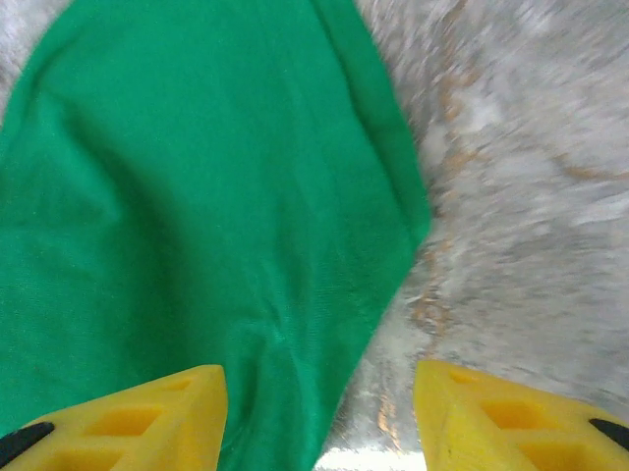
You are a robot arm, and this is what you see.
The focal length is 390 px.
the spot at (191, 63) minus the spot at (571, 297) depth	5.1cm.
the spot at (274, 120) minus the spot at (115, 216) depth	-2.6cm.
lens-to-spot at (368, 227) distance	11.7cm.
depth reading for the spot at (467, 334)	10.8cm.
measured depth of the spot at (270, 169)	13.3cm.
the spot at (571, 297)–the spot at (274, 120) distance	10.3cm.
